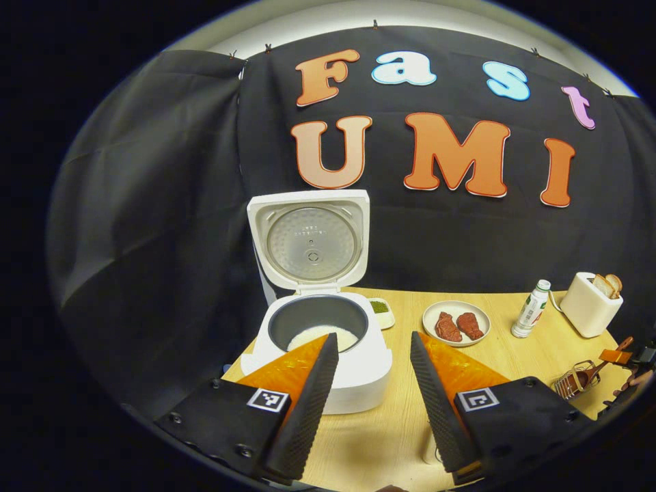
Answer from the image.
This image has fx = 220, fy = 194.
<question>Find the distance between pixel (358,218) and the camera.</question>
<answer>41.1 cm.</answer>
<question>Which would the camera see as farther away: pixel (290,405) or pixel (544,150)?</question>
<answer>Pixel (544,150).</answer>
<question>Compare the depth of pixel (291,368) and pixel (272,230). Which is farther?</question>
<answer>Pixel (272,230).</answer>
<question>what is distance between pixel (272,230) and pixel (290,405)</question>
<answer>38.9 cm.</answer>
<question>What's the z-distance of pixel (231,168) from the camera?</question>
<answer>87.1 cm.</answer>
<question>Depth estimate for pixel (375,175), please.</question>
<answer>71.1 cm.</answer>
